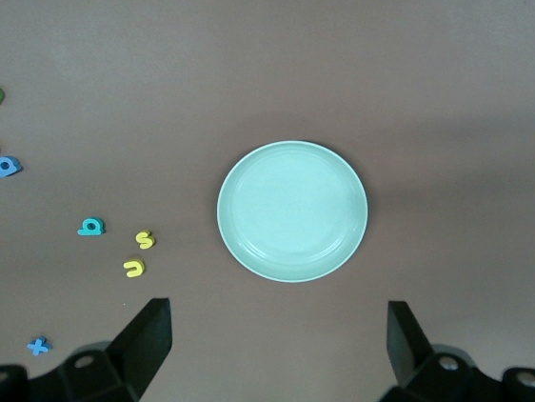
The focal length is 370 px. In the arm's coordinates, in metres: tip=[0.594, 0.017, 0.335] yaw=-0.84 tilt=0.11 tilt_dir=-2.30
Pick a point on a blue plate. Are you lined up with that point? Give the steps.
Blue plate: pixel (292, 207)
Spot straight below the gripper: (292, 162)
Offset right in the picture ≈ -0.002 m
Offset up in the picture ≈ -0.063 m
Picture right, in the arm's axes = (cos(yaw), sin(yaw)) = (cos(-0.84), sin(-0.84)) = (0.667, -0.745)
Picture up, in the arm's axes = (-sin(yaw), cos(yaw)) = (0.745, 0.667)
Move = offset right * picture right + offset up * picture up = -0.002 * (0.667, -0.745) + (-0.063) * (0.745, 0.667) = (-0.048, -0.041) m
Target = tip + move = (0.594, 0.017) + (-0.048, -0.041) = (0.546, -0.024) m
Length of the move = sqrt((-0.048)^2 + (-0.041)^2) = 0.063 m
Lined up (within 0.02 m)? 0.063 >= 0.02, so no
